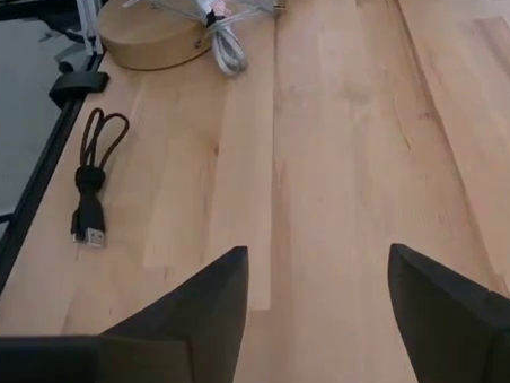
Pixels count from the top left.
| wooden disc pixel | (173,37) |
